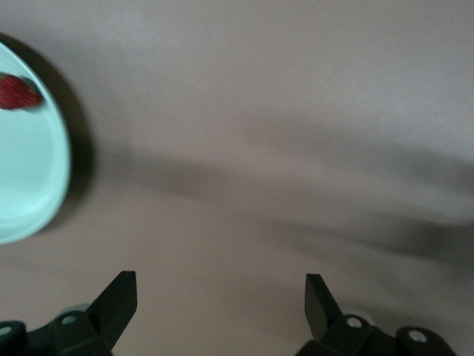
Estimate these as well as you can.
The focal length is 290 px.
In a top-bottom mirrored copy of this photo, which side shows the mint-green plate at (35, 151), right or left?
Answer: left
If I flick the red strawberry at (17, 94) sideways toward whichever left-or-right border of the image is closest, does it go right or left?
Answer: left
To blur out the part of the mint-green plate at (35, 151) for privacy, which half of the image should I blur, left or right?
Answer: left
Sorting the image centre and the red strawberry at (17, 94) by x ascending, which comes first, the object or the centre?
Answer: the object
